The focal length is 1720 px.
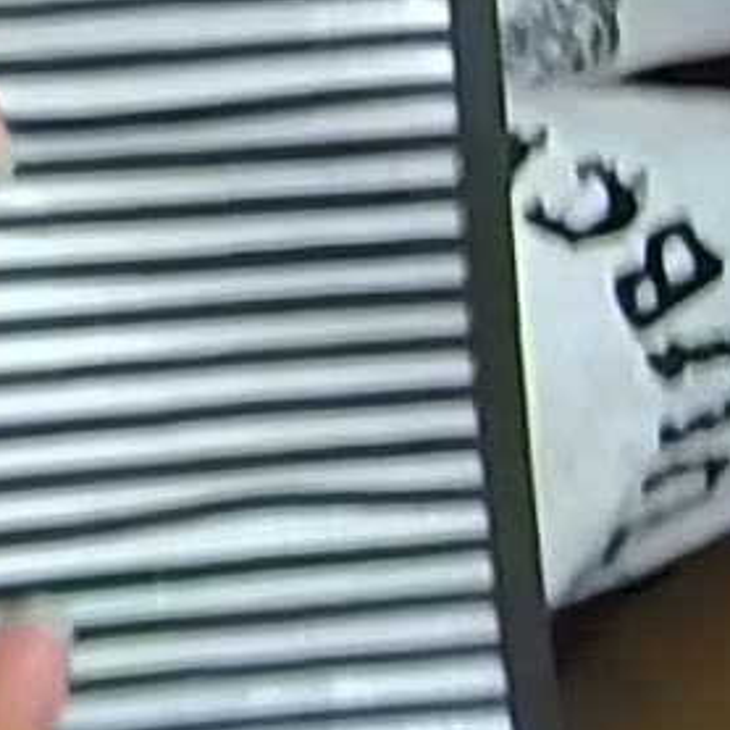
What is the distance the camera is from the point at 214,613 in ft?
1.066

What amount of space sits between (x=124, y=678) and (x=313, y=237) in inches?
3.47

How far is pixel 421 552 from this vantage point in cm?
32.7

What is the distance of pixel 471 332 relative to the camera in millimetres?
323

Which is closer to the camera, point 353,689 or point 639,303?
point 353,689

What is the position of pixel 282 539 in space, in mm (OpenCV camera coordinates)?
(-15, 32, 326)

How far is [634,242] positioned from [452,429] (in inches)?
4.61

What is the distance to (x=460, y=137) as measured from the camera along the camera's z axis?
314 millimetres

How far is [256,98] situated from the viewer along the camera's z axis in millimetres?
314

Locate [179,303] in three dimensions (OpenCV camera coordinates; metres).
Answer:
(-0.035, -0.012, 0.322)

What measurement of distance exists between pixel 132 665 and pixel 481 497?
0.235 ft

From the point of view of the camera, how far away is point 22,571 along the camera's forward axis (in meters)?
0.320

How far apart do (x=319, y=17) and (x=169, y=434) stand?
0.271ft

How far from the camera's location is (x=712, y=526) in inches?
18.99

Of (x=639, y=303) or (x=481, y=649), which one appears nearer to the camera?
(x=481, y=649)

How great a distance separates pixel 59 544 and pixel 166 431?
0.028 metres

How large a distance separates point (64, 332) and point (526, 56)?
19.6cm

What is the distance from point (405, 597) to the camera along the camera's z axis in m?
0.327

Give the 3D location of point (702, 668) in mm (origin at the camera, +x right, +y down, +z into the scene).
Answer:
(110, 99, 578)

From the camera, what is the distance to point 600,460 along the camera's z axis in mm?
423

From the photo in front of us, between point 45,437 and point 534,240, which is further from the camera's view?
point 534,240
